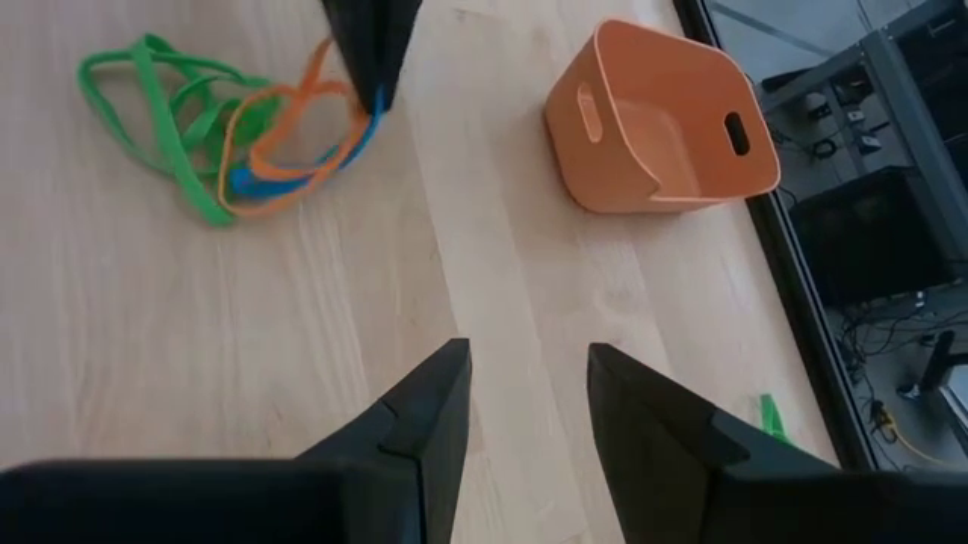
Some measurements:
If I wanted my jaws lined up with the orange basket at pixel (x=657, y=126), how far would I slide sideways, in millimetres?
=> In the left-right direction, the orange basket at pixel (x=657, y=126) is displaced from the claw by 117 mm right.
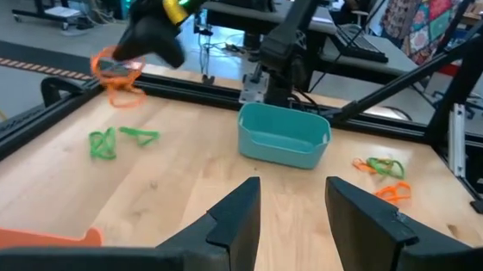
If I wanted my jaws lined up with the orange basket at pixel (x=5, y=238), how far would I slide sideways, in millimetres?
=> In the left-right direction, the orange basket at pixel (x=5, y=238) is displaced from the claw by 245 mm left.
